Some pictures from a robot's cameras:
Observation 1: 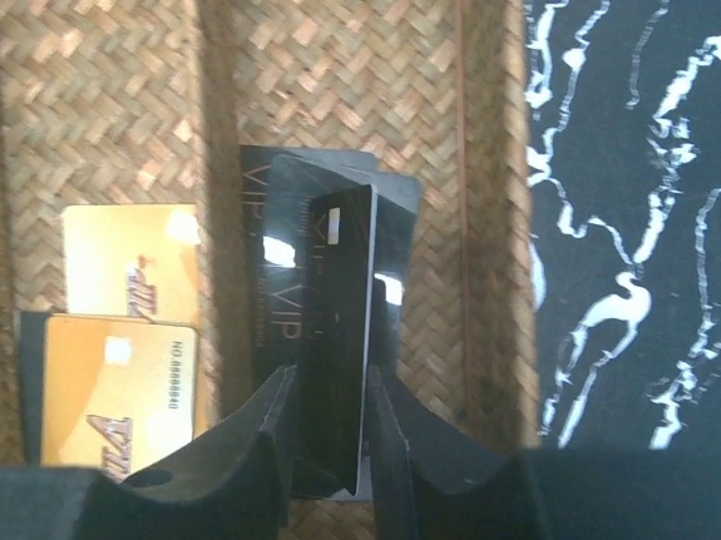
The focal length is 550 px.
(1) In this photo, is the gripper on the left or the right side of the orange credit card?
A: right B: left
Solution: A
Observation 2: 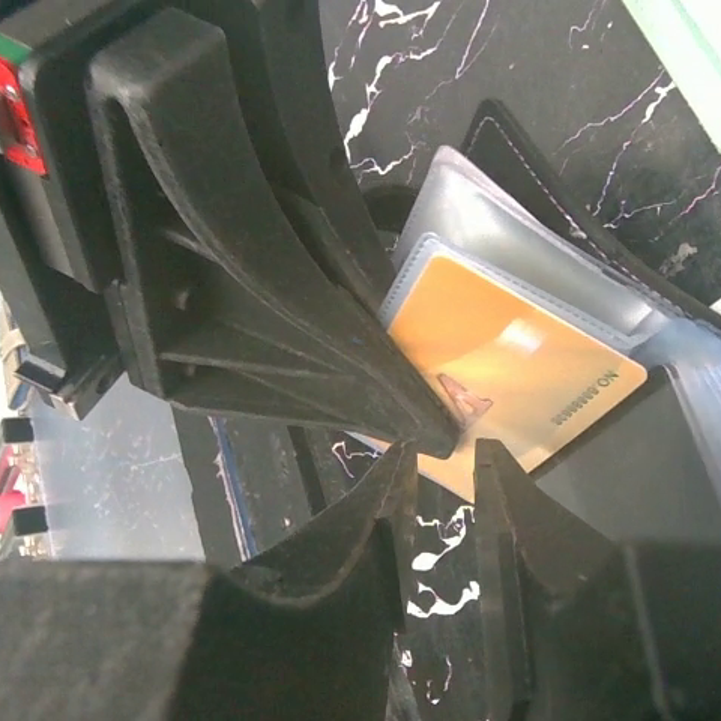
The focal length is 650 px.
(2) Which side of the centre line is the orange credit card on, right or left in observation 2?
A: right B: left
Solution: A
